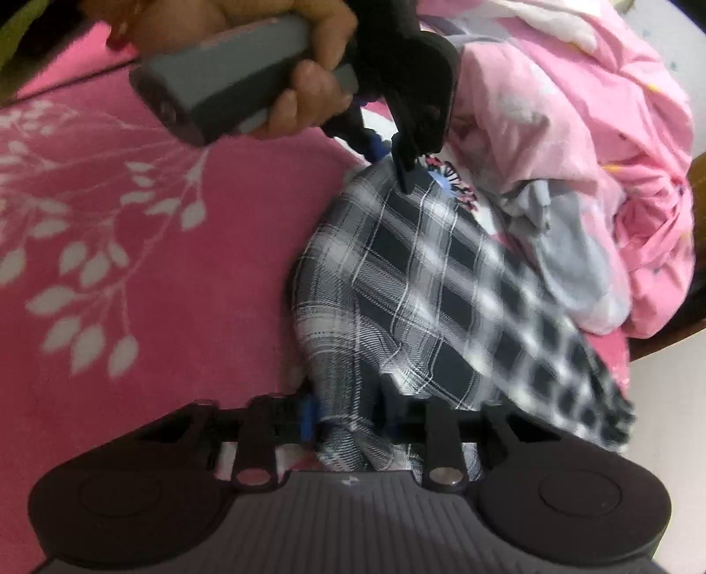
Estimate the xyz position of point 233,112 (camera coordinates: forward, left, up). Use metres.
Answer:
(0.102, 0.044, 0.071)

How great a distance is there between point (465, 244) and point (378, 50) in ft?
0.597

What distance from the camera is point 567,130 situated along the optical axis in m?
0.276

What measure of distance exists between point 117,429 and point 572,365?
40.4 cm

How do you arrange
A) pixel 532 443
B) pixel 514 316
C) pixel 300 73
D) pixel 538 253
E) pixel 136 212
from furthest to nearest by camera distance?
pixel 538 253 > pixel 514 316 > pixel 136 212 > pixel 300 73 > pixel 532 443

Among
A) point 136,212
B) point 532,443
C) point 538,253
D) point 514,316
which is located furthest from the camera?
point 538,253

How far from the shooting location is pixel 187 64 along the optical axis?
0.250 feet

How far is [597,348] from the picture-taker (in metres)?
0.435

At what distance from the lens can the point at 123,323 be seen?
0.116 m

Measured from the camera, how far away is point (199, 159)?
17.1cm

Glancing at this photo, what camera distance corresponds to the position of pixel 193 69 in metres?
0.078

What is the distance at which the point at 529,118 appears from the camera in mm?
270

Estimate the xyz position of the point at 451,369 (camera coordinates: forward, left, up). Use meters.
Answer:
(0.204, -0.066, -0.045)

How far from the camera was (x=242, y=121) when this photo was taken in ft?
0.366

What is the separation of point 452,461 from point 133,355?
4.89 inches

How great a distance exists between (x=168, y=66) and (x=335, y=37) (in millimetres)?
70

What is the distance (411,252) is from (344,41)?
149 millimetres

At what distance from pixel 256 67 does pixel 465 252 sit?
0.743 ft

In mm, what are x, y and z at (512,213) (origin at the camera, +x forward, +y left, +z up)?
(339, -190, 103)

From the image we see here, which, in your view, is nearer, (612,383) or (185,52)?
(185,52)

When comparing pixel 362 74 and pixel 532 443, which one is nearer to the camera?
pixel 532 443

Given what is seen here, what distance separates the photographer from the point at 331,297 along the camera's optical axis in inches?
6.27
